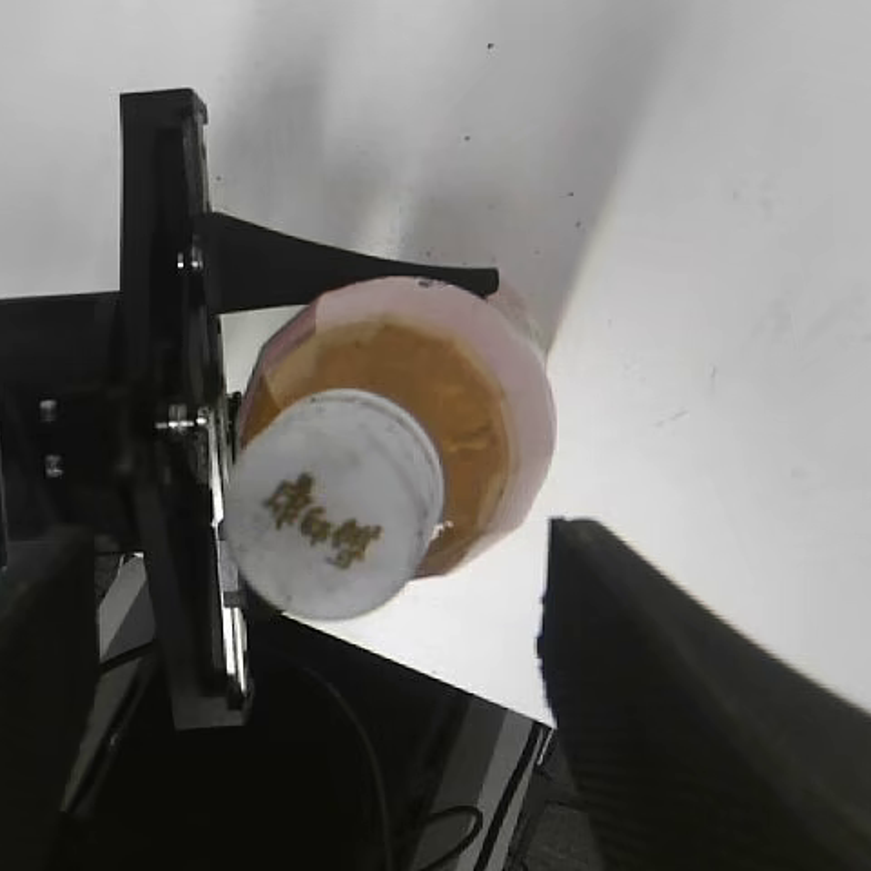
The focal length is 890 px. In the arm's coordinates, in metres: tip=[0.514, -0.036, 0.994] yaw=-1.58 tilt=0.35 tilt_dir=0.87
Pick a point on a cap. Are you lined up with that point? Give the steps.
Cap: pixel (329, 505)
Going straight down, the gripper lands at: (322, 589)
Offset right in the image ≈ 0.002 m
Offset up in the image ≈ 0.014 m
Image right, in the arm's axes = (cos(yaw), sin(yaw)) = (cos(-1.58), sin(-1.58)) = (-0.009, -1.000)
Image up, in the arm's axes = (-sin(yaw), cos(yaw)) = (1.000, -0.009)
Move = offset right × image right + offset up × image up = 0.002 × (-0.009, -1.000) + 0.014 × (1.000, -0.009) = (0.014, -0.002) m
Target = tip + move = (0.514, -0.036) + (0.014, -0.002) = (0.528, -0.038) m
Distance to move = √(0.014² + (-0.002)²) = 0.014 m
Lined up (within 0.02 m)? 0.014 < 0.02, so yes
